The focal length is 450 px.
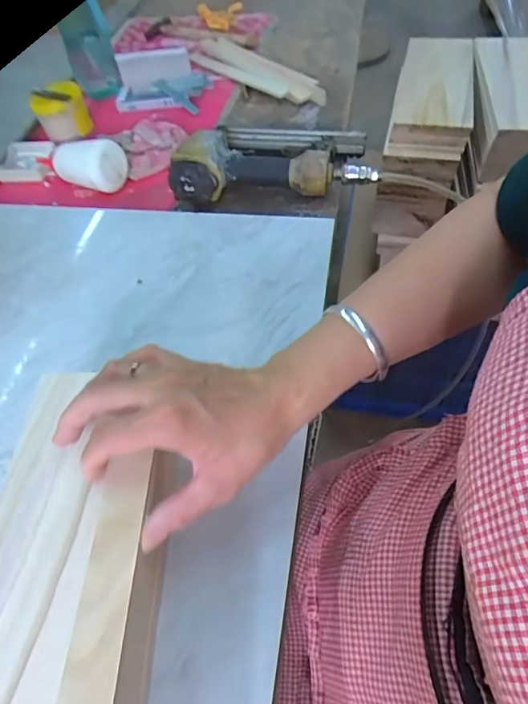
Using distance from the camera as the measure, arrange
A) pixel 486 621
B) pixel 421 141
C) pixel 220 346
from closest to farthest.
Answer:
1. pixel 486 621
2. pixel 220 346
3. pixel 421 141

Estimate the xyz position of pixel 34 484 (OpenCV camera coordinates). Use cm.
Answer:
(-15.2, 8.8, 29.8)

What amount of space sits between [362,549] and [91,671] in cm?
19.6

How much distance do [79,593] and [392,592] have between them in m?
0.20

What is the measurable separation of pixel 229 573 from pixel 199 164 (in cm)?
44.2

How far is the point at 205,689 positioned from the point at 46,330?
1.144 feet

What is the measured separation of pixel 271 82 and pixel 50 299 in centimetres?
52.6

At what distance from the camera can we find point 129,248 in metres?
0.53

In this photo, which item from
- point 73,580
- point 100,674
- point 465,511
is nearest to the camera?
point 465,511

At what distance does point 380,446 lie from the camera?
451 millimetres

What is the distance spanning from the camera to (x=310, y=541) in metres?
0.40

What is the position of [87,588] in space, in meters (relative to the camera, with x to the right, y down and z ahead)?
(-0.102, 0.138, 0.262)

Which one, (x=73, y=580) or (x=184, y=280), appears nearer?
(x=73, y=580)

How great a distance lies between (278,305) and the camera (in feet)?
1.50

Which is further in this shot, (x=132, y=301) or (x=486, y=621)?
(x=132, y=301)

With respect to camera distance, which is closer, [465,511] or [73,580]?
[465,511]

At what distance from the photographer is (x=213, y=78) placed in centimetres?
82.0

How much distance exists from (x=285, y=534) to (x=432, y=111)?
0.57 m

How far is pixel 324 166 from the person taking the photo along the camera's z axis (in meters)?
0.53

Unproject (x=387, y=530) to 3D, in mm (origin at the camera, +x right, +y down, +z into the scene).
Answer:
(93, 134, 337)

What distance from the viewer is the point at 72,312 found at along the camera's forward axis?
47.8cm

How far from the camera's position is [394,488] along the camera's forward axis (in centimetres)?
36.1

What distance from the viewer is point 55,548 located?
27.8cm
